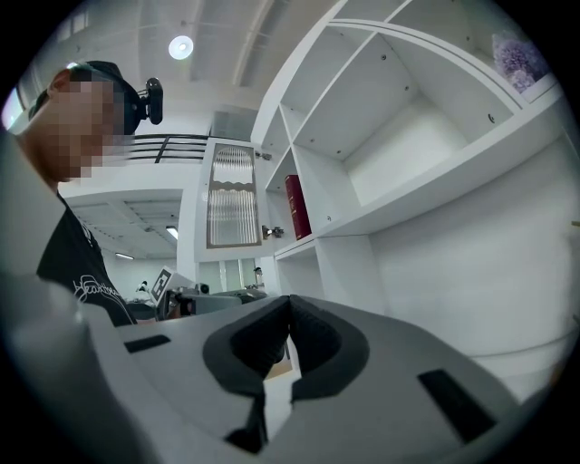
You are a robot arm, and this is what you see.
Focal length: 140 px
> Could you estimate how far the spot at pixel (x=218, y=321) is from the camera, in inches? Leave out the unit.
2.6
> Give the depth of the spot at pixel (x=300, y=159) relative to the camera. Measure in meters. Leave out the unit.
0.387
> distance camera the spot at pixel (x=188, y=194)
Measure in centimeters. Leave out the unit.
149.0
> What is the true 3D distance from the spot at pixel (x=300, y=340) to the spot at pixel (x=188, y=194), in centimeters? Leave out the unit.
199.5
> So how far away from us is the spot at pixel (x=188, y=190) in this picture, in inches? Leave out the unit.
59.2
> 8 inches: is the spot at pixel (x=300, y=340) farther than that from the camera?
No
